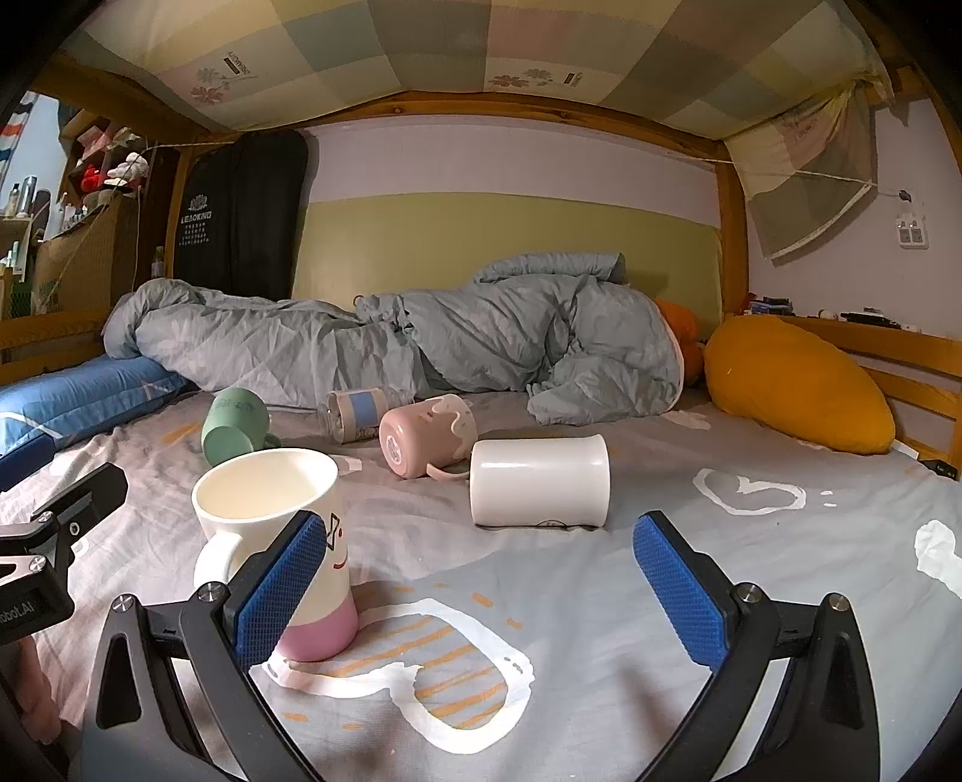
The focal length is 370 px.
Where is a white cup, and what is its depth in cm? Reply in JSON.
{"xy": [552, 482], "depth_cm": 28.0}
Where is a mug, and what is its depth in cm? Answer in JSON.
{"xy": [248, 498], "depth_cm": 17.0}
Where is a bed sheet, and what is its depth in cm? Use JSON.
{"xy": [505, 652], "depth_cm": 16.8}
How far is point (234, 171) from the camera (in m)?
0.821
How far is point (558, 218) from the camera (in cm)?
101.4
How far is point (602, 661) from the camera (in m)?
0.154
